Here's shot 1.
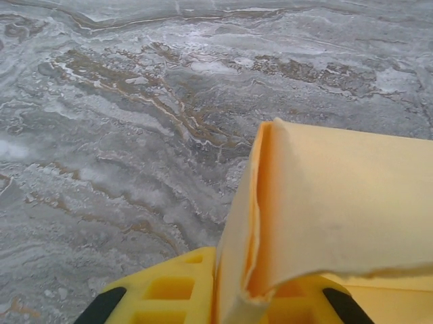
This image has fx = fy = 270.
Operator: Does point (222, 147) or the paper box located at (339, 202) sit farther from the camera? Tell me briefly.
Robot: Looks like point (222, 147).
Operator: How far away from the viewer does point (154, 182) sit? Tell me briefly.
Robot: It's about 15.9 centimetres away.
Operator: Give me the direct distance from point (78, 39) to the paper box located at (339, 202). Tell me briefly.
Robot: Close to 24.1 centimetres.
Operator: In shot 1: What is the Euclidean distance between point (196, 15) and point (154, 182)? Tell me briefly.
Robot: Straight line: 18.8 centimetres.
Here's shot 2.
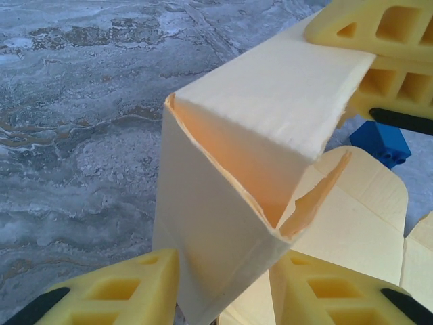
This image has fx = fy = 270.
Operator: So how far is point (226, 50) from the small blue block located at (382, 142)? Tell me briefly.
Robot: They're about 18.1 centimetres apart.
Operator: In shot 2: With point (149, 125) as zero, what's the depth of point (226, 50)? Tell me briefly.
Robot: My estimate is 9.6 centimetres.
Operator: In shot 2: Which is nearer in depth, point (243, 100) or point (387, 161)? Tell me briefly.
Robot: Point (243, 100) is closer.
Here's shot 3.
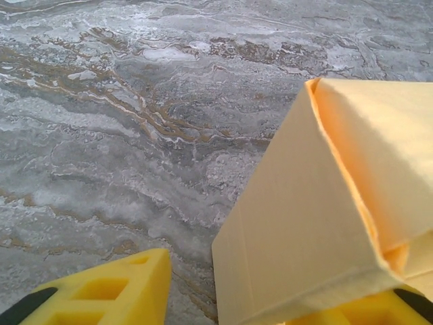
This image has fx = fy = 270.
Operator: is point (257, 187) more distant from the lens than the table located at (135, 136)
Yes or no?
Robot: no
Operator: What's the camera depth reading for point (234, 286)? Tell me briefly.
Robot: Maybe 9.7 centimetres.
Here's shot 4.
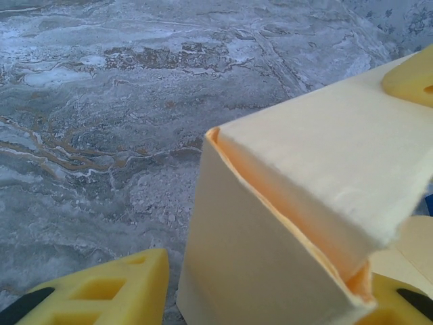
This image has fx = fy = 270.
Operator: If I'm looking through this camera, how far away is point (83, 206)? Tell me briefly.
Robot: Its depth is about 13.5 centimetres.
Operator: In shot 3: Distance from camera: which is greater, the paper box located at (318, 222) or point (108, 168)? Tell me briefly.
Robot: point (108, 168)
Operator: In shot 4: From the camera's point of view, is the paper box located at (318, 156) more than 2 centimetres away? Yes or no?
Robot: yes
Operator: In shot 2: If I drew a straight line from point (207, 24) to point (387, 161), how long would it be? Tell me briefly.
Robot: Somewhere around 24.0 centimetres.
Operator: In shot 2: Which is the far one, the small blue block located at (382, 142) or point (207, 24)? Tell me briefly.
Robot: Point (207, 24) is further.
